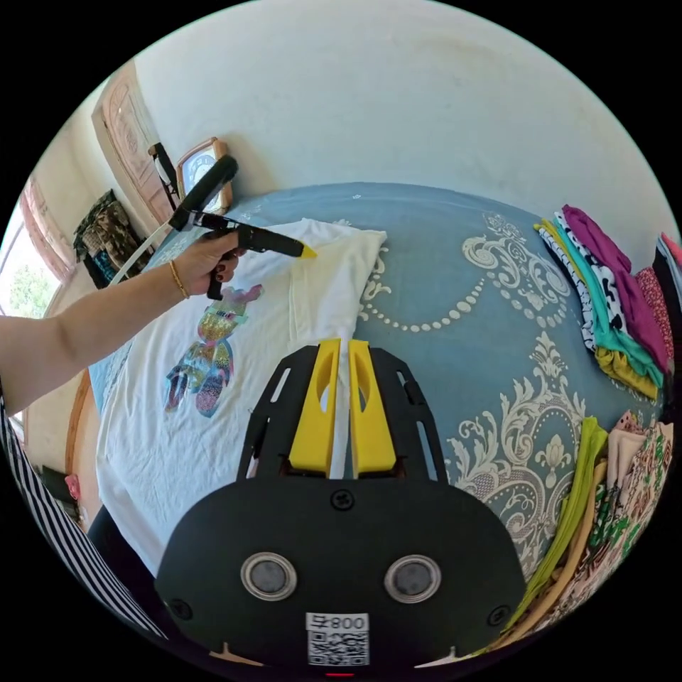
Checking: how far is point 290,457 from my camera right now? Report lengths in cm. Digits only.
6.1

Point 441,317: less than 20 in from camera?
yes

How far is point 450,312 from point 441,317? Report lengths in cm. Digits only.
1.7

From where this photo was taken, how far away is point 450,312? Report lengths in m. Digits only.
0.251

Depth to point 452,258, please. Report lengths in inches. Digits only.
11.9

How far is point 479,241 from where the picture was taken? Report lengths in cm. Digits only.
31.6

